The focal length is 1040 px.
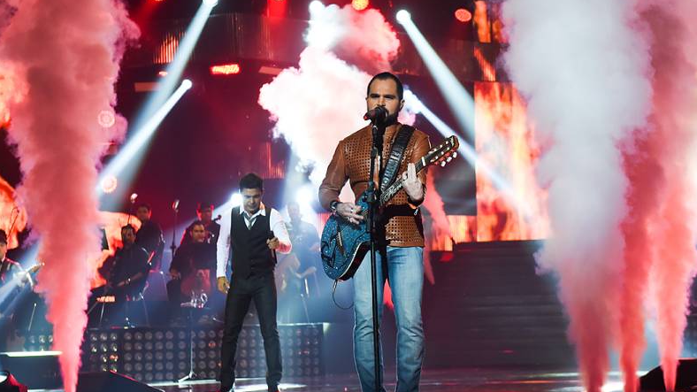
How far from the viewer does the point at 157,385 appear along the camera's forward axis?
35.8 feet

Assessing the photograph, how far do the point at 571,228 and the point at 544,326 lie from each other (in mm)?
8956

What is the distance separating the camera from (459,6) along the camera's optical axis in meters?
23.4

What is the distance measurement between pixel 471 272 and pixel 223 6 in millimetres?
7820

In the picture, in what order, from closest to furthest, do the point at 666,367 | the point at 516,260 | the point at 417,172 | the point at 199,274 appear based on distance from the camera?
the point at 417,172 < the point at 666,367 < the point at 199,274 < the point at 516,260

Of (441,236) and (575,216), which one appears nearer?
(575,216)

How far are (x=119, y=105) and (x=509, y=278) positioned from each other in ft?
31.0

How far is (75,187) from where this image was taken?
919cm

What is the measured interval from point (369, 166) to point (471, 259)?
11814mm

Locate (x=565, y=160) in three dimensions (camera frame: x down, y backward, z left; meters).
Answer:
(-0.21, -6.27, -1.31)

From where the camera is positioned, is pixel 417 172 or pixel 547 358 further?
pixel 547 358

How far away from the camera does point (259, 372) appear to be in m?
11.9

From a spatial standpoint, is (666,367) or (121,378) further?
(121,378)

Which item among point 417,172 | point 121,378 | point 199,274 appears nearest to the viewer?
point 417,172

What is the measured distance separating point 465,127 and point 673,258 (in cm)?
1424

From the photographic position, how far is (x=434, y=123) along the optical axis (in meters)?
22.8

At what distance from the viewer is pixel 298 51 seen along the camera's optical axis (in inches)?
840

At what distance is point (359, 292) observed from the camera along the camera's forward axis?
5596mm

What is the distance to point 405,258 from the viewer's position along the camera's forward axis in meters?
5.57

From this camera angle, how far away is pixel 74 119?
916 cm

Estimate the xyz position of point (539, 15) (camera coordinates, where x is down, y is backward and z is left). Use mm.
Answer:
(-1239, -7134, -1309)

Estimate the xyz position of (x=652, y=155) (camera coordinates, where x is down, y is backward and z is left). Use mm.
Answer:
(-265, -6751, -1980)

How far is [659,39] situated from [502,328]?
8228 millimetres
